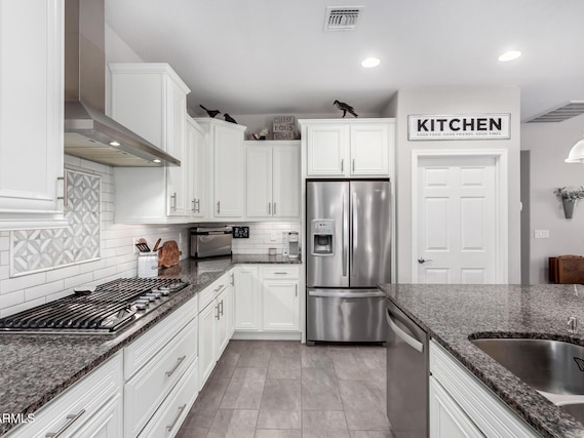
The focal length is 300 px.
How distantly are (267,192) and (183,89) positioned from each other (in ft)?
5.16

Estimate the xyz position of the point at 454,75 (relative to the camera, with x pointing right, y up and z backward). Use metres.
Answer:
(1.58, 1.40, -2.95)

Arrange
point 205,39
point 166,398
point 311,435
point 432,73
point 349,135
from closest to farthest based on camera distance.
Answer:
point 166,398, point 311,435, point 205,39, point 432,73, point 349,135

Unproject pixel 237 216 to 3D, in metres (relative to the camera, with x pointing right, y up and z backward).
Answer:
(-0.66, 0.02, -3.66)

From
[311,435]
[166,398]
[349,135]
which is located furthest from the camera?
[349,135]

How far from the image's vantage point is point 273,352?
3.19 metres

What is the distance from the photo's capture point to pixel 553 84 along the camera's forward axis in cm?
315

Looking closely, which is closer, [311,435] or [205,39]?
[311,435]

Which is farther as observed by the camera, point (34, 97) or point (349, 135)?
point (349, 135)

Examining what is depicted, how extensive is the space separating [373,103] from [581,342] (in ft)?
10.3

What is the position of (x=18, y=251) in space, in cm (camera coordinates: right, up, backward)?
(-131, -16, -144)

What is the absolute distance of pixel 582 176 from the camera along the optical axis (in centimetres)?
460

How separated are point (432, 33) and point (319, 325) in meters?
2.88

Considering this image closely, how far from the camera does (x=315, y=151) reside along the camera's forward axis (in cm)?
345

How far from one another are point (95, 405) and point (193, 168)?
2171mm

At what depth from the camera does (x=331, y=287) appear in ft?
10.9

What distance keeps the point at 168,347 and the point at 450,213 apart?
9.87 feet

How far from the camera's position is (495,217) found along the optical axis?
3.26 m

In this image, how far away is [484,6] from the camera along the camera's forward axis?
1.97m

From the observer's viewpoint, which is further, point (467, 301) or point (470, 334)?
point (467, 301)

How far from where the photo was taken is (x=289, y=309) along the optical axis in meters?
3.44

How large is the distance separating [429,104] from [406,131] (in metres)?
0.38

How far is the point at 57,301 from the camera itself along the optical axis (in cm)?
163
